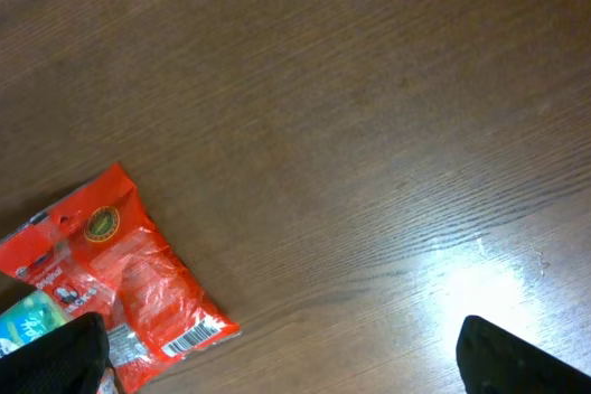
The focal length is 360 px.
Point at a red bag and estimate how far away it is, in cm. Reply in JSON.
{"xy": [111, 281], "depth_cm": 27.0}
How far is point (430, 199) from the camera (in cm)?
29.9
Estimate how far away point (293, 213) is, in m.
0.297
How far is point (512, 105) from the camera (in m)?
0.286
